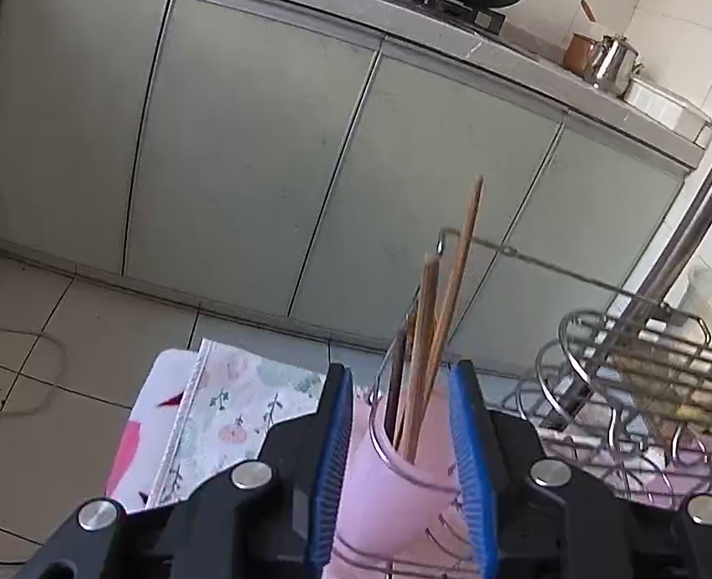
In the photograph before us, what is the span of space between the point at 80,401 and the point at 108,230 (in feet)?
1.227

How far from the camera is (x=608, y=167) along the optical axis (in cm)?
99.9

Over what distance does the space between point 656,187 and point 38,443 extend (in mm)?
1389

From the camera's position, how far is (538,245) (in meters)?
1.109

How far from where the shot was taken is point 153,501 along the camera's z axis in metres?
0.305

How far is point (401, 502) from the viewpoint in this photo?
9.63 inches

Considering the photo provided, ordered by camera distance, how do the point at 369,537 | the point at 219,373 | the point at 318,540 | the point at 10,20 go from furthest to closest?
the point at 10,20 > the point at 219,373 > the point at 369,537 > the point at 318,540

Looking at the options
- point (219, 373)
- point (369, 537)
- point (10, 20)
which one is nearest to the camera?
point (369, 537)

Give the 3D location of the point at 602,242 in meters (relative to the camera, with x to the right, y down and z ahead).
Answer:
(0.577, -0.105, 1.111)

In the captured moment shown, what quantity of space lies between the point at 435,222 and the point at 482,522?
1013 mm

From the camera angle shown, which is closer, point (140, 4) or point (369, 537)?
point (369, 537)

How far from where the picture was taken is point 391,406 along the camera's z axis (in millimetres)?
245

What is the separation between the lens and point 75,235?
1036 mm

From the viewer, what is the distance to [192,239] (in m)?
1.059

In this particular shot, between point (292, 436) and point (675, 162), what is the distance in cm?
120.1

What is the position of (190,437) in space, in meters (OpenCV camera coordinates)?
(-0.128, 0.114, 0.373)

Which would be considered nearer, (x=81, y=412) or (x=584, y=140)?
(x=81, y=412)

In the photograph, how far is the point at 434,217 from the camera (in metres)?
1.056

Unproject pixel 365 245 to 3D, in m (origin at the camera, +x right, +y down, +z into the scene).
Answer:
(0.020, -0.093, 1.090)

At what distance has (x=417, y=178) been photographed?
3.284ft

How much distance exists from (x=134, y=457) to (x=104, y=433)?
1.994ft

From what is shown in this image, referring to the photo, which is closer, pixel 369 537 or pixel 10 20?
pixel 369 537
